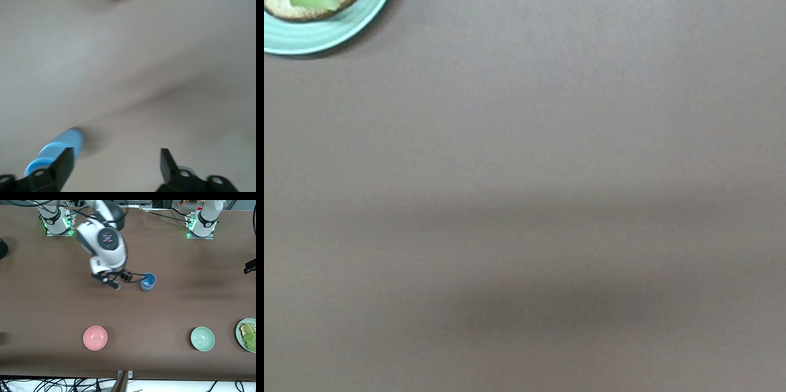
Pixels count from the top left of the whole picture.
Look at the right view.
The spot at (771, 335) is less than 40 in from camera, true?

yes

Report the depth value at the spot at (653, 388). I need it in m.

About 0.588 m.

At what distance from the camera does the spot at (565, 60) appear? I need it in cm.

Looks like 53.3 cm.

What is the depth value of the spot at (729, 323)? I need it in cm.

Estimated at 57.1 cm.

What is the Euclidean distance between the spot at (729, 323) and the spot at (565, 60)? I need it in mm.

They're about 288 mm apart.

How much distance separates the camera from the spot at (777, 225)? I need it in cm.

Somewhere near 55.1 cm.

